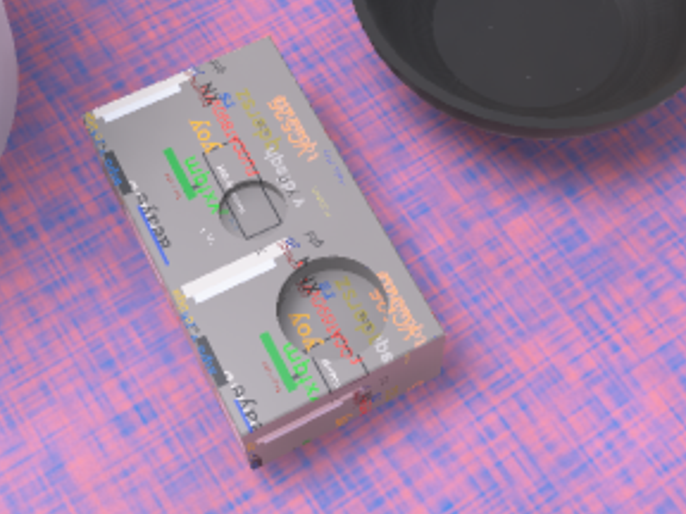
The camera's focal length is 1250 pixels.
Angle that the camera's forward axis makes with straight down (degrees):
24
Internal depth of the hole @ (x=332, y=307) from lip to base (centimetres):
0.8
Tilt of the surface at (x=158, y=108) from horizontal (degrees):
0
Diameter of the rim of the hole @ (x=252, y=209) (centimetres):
1.7
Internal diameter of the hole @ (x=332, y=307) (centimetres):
2.6
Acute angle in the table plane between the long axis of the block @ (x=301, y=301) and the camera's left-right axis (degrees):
63
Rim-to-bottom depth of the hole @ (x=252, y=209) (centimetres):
0.4
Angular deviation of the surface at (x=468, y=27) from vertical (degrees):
90
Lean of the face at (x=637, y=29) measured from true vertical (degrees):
56
